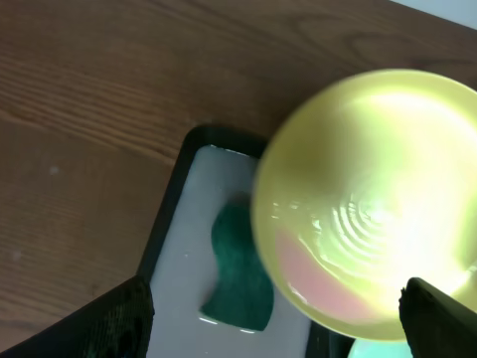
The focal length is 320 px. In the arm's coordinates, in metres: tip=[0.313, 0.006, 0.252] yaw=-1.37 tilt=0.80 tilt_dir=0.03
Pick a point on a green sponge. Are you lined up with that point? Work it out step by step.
Green sponge: at (238, 306)
Spot straight below the gripper: (233, 289)
Gap right in the image ≈ 0.006 m
Gap up in the image ≈ -0.016 m
Image right, in the arm's axes = (cos(yaw), sin(yaw)) = (cos(-1.37), sin(-1.37)) = (0.199, -0.980)
Image up, in the arm's axes = (-sin(yaw), cos(yaw)) = (0.980, 0.199)
Move = gap right * image right + gap up * image up = 0.006 * (0.199, -0.980) + (-0.016) * (0.980, 0.199) = (-0.014, -0.009) m
Goal = tip + move = (0.313, 0.006) + (-0.014, -0.009) = (0.299, -0.003) m
Distance to move = sqrt((-0.014)^2 + (-0.009)^2) = 0.017 m
Lined up (within 0.02 m)? 0.017 < 0.02, so yes
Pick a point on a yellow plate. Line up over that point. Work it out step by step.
Yellow plate: at (396, 169)
Spot straight below the gripper: (233, 289)
Gap right in the image ≈ 0.100 m
Gap up in the image ≈ 0.080 m
Image right, in the arm's axes = (cos(yaw), sin(yaw)) = (cos(-1.37), sin(-1.37)) = (0.199, -0.980)
Image up, in the arm's axes = (-sin(yaw), cos(yaw)) = (0.980, 0.199)
Move = gap right * image right + gap up * image up = 0.100 * (0.199, -0.980) + 0.080 * (0.980, 0.199) = (0.098, -0.082) m
Goal = tip + move = (0.313, 0.006) + (0.098, -0.082) = (0.411, -0.076) m
Distance to move = sqrt(0.098^2 + (-0.082)^2) = 0.128 m
Lined up before the move (within 0.02 m)? 0.128 >= 0.02, so no
